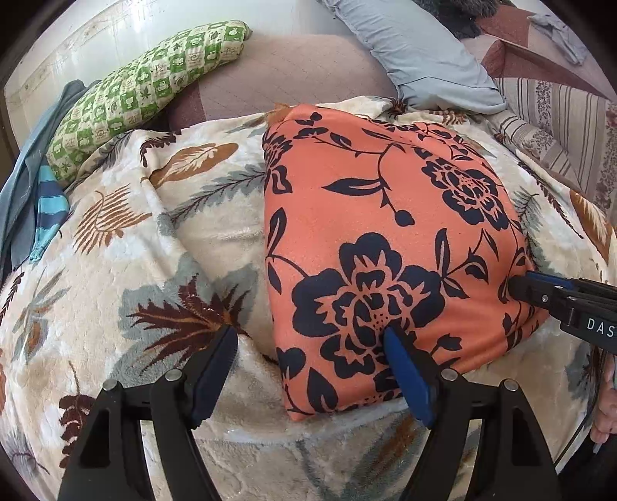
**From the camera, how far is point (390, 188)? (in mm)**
132 millimetres.

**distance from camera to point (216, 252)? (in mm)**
187 millimetres.

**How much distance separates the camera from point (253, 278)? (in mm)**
173 millimetres.

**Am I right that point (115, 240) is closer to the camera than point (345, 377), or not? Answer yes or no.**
No.

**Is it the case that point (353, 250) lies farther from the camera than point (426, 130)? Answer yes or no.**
No.

